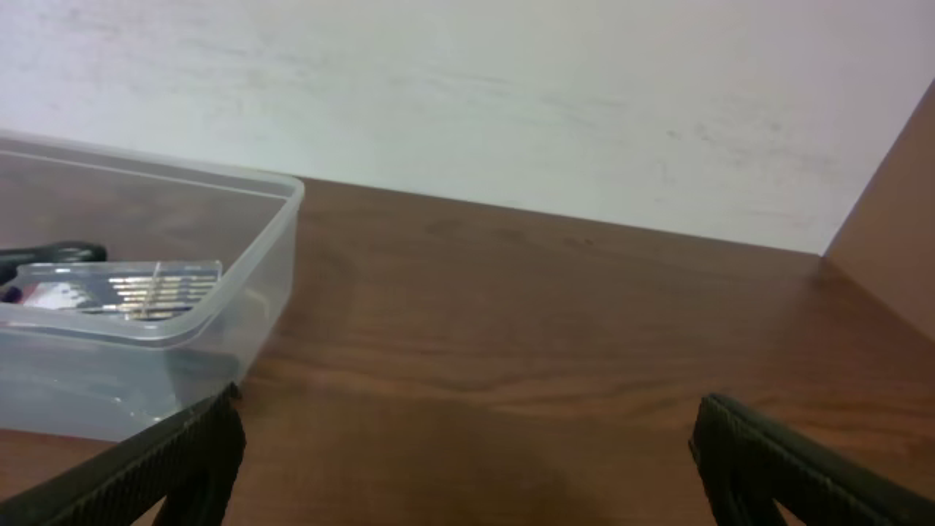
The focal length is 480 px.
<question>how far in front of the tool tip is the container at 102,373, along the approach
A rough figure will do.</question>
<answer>0.11 metres from the fingertips.</answer>
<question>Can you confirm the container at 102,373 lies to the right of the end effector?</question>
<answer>nope</answer>
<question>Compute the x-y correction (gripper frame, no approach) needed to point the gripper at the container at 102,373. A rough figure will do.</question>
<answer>The gripper should go 0.17 metres to the left and 0.07 metres down.</answer>
